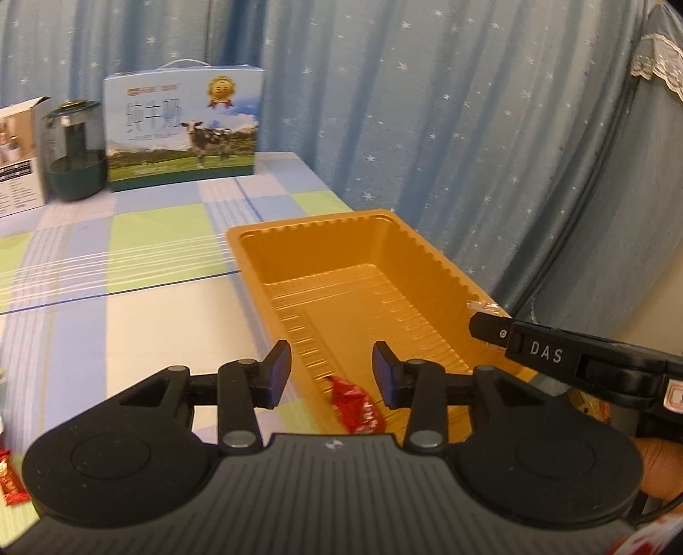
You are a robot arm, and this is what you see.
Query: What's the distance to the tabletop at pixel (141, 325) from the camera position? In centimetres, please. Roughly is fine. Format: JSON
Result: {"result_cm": 27}
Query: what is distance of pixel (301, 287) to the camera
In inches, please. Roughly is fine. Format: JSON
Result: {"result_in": 14}
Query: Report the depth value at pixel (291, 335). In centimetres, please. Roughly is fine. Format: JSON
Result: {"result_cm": 31}
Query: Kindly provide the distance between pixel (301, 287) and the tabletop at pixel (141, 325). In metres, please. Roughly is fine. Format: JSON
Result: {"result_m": 0.18}
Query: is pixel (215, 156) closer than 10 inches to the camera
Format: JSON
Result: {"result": false}
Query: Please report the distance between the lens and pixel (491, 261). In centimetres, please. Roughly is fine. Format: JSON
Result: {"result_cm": 104}
